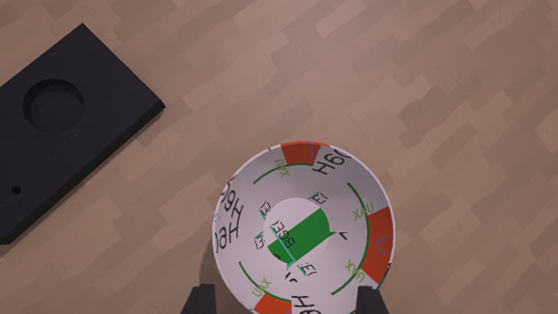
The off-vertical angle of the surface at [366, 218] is 34 degrees.
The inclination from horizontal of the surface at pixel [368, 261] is 58 degrees.
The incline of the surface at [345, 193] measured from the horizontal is 54 degrees.
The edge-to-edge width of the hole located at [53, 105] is 3 cm.
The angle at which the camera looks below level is 78 degrees.
